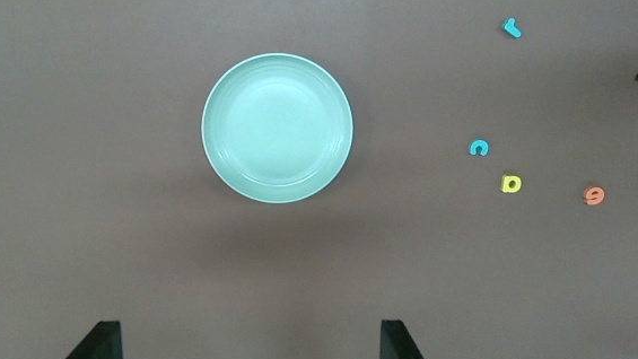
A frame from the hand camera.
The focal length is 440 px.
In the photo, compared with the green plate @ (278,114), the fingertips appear lower.
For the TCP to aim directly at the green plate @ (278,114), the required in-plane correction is 0.7 cm right and 9.1 cm up.
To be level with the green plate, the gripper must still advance 42.7 cm.
